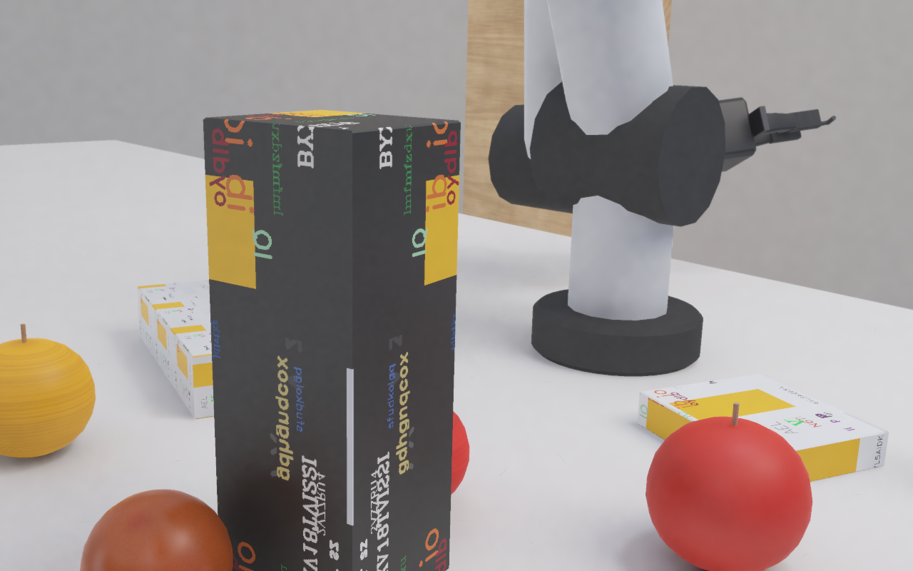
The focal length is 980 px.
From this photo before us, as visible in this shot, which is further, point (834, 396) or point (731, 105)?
point (731, 105)

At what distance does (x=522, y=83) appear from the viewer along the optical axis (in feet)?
7.222

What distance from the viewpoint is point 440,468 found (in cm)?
41.5

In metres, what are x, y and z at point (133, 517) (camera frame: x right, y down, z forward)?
(-0.120, 0.086, 0.362)

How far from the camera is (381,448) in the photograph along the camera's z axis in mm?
375

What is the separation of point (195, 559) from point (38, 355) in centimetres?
21.4

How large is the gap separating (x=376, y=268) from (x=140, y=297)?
0.433m

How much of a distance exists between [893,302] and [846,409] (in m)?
2.466

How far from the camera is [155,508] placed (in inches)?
14.38

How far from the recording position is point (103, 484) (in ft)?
1.664

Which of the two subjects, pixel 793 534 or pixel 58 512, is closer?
pixel 793 534

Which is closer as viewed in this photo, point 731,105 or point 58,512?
point 58,512

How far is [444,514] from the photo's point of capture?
0.423 metres

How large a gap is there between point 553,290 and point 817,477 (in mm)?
425

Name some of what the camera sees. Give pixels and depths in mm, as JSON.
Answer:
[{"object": "box", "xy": [333, 337], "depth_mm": 354}]

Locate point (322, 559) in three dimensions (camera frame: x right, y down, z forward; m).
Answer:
(-0.052, 0.107, 0.379)

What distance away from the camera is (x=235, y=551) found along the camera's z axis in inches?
16.01

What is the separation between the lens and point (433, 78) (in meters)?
3.293
